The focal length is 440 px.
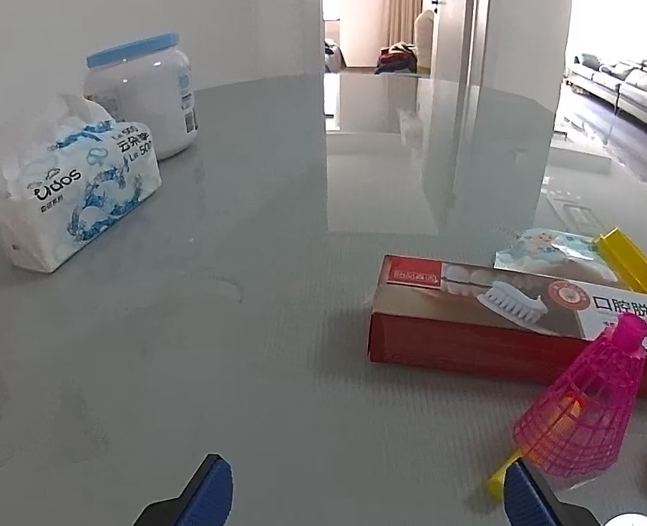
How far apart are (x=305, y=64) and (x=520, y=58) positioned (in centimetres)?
104.7

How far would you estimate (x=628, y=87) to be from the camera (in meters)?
4.16

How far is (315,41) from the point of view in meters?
2.01

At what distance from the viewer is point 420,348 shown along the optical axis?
0.21 m

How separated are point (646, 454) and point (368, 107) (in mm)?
650

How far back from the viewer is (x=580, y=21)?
5048 mm

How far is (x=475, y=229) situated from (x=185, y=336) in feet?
0.78

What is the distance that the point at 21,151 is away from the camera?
31.2 centimetres

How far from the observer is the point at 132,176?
1.279ft

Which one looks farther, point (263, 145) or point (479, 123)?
point (479, 123)

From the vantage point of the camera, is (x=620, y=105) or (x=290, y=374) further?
(x=620, y=105)

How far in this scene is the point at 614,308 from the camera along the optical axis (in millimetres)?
200

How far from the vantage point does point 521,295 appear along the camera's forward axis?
211mm

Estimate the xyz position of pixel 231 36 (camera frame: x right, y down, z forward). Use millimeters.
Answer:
(-391, -946, 1621)

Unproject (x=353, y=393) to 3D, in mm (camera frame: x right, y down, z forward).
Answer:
(14, 64, 210)

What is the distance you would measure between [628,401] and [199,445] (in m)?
0.19

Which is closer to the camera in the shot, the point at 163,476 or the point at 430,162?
the point at 163,476
